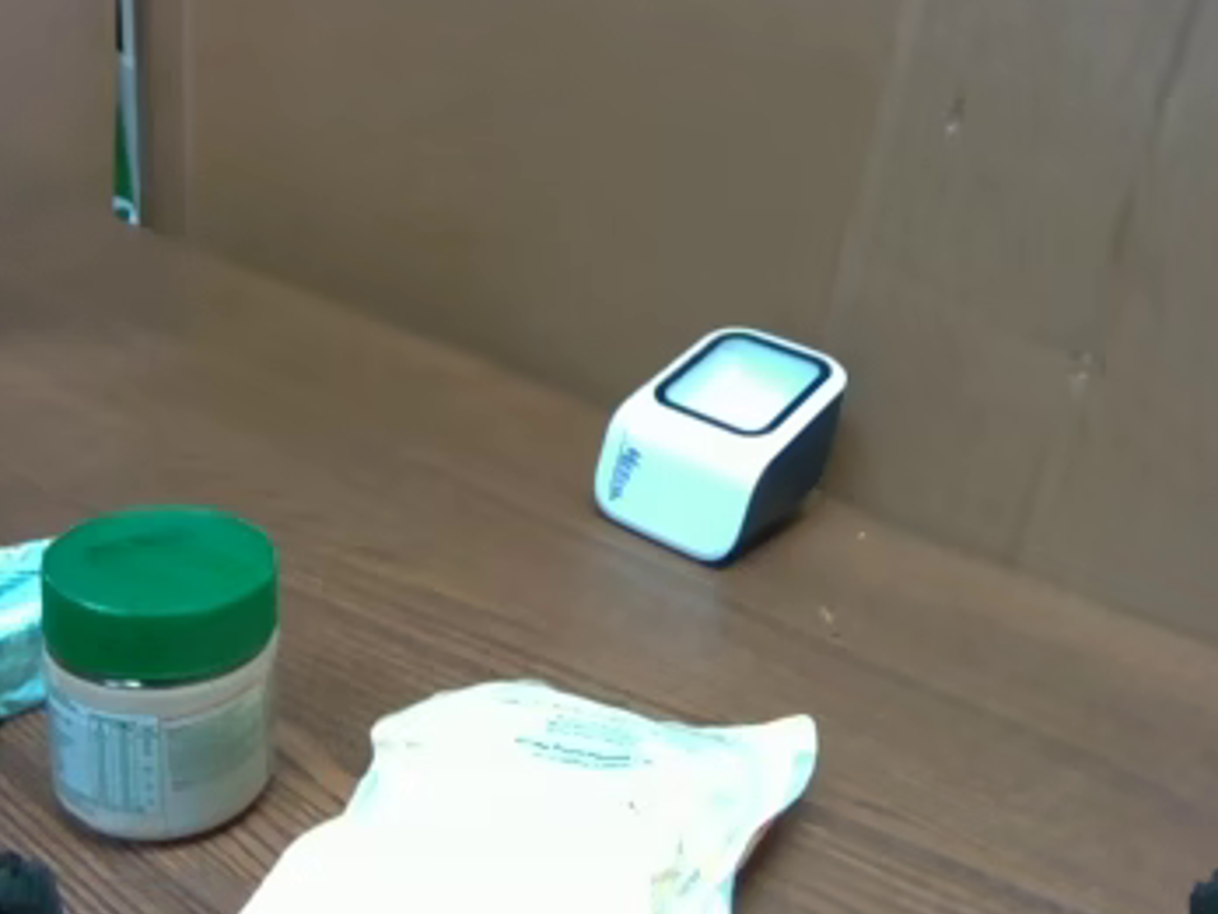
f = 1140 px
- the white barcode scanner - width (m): 0.108
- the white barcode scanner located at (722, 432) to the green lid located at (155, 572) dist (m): 0.309
